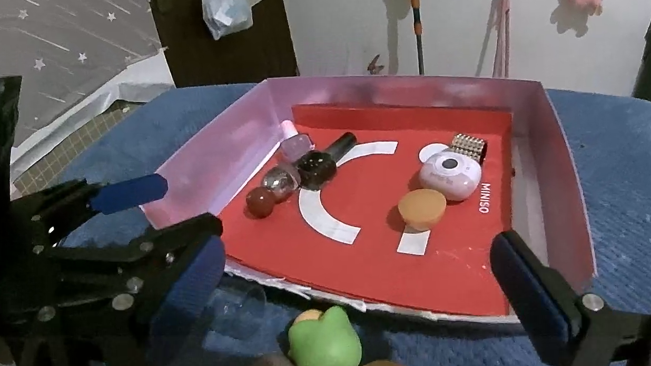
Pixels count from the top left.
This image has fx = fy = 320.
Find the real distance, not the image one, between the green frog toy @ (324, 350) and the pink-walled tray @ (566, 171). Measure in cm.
approximately 18.7 centimetres
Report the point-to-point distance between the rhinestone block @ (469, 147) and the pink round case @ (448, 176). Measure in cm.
approximately 4.4 centimetres
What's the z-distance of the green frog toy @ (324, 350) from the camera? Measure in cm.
approximately 14.5 centimetres
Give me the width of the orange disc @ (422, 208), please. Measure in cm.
approximately 3.8 centimetres
